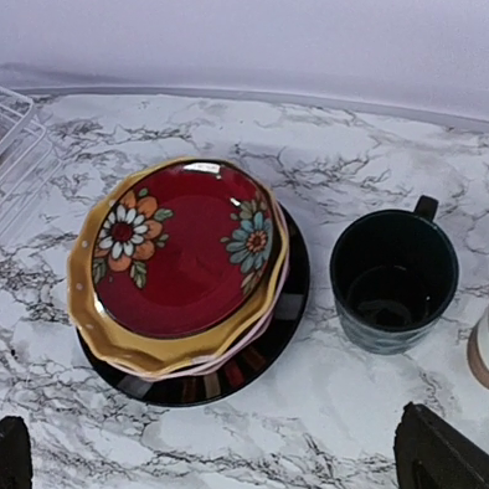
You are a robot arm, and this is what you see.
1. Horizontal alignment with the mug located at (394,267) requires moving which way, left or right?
Right.
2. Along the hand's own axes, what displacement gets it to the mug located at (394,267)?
6.2 in to the right, 3.7 in down and 8.9 in forward.
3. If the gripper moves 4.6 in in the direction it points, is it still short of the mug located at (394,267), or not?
Yes.
